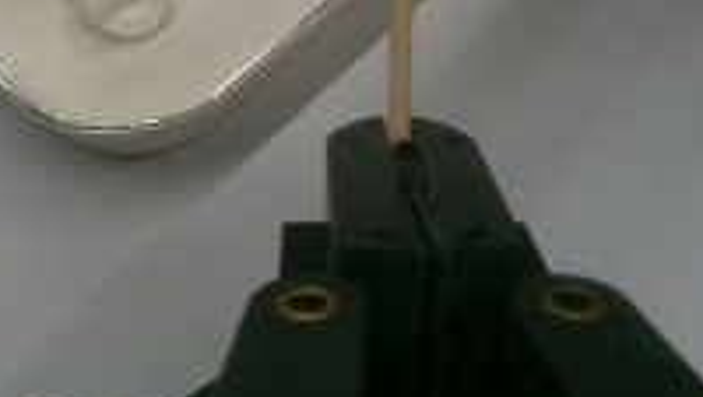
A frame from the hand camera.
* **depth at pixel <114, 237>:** 156 millimeters
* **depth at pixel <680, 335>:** 150 millimeters
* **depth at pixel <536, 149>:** 172 millimeters
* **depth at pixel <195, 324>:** 147 millimeters
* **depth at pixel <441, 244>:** 76 millimeters
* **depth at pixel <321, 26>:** 172 millimeters
